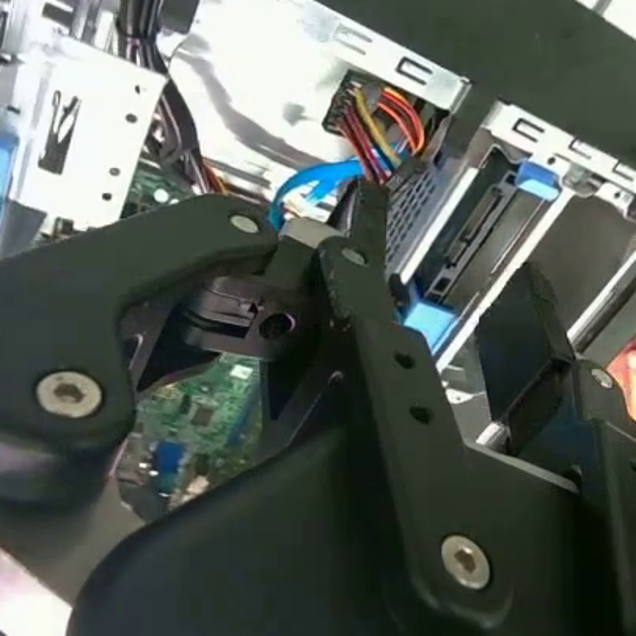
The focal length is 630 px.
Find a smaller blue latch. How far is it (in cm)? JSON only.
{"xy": [534, 179], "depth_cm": 23.6}
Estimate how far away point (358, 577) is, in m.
0.06
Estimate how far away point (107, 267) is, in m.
0.08
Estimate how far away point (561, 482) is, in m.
0.09
